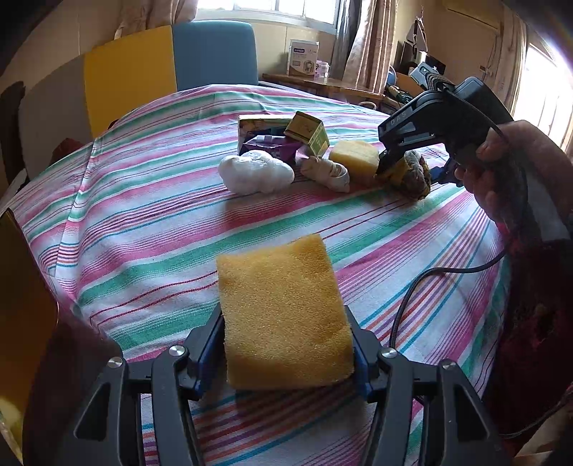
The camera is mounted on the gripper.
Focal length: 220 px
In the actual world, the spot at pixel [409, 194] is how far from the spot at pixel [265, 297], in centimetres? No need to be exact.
23 centimetres
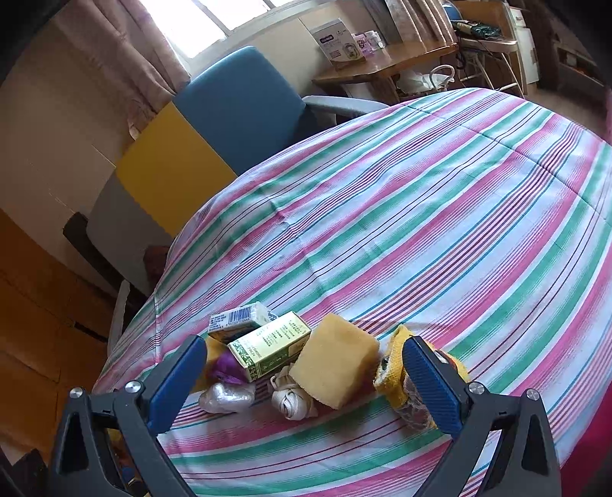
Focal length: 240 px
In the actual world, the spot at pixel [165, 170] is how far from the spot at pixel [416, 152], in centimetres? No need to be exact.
85 centimetres
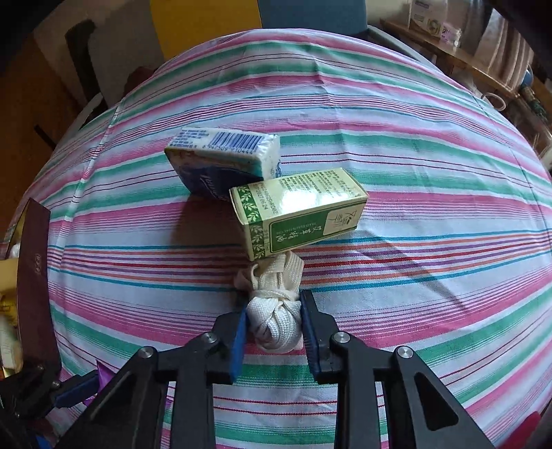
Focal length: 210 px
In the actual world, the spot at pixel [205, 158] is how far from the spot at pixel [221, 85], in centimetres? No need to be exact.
19 centimetres
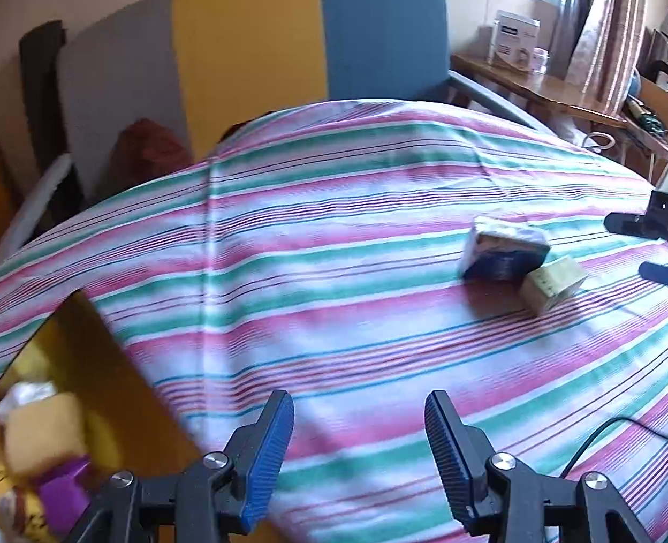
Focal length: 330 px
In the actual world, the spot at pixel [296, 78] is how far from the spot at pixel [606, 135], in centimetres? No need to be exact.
94 centimetres
